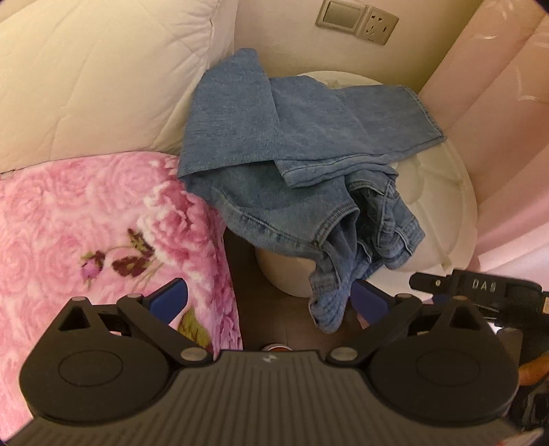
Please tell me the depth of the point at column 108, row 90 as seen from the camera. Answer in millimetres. 284 millimetres or so.
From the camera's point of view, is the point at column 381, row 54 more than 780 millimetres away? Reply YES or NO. NO.
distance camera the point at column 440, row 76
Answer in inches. The camera is 16.2 inches from the point at column 440, row 76.
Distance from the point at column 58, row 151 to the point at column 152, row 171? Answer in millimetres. Estimated: 209 millimetres.
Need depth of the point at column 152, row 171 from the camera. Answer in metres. It's 0.339 metres away.
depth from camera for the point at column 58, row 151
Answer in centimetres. 32.0 centimetres, roughly.
